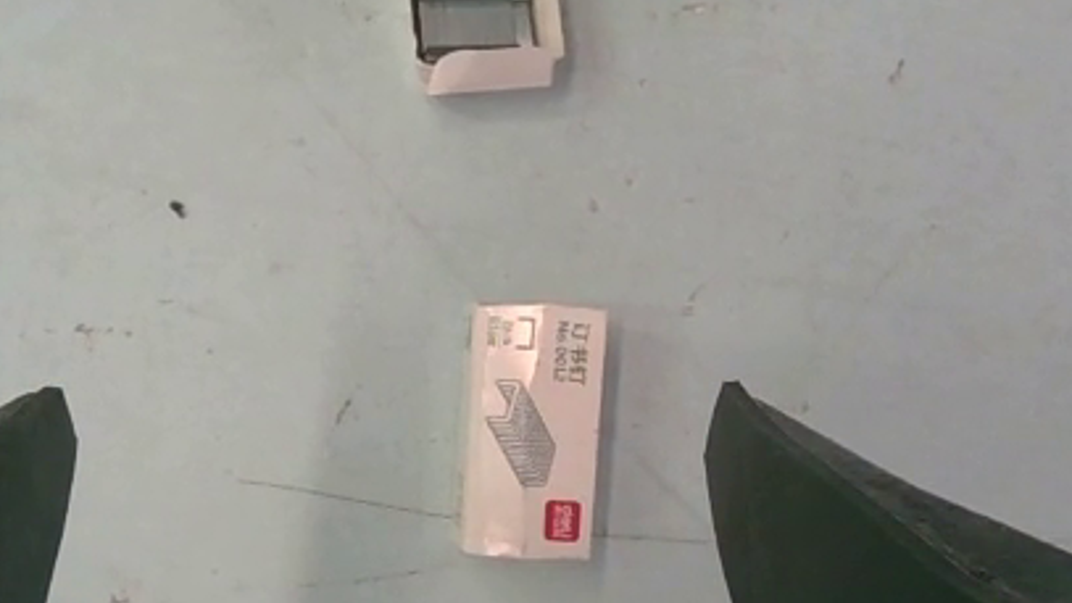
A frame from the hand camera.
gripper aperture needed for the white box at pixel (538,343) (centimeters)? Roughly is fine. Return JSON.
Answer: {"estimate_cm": 3}
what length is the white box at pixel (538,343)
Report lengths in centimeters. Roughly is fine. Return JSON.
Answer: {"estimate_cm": 5}
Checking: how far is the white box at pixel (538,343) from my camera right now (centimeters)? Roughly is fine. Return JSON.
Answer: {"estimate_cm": 24}
